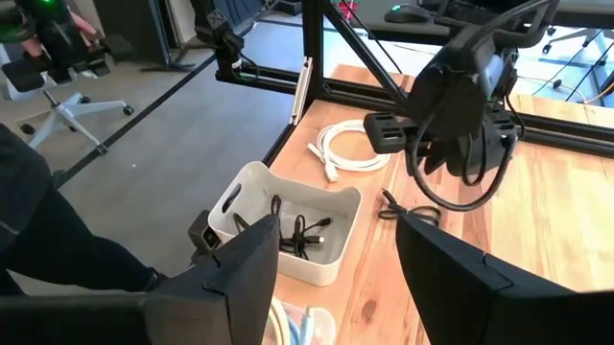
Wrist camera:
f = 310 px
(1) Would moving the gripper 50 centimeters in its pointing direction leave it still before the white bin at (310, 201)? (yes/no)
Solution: No
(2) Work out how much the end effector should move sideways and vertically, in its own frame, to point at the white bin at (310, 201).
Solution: In the gripper's own frame, pointing the fingers straight at the white bin at (310, 201) calls for a shift of 1.6 centimeters left and 17.5 centimeters down.
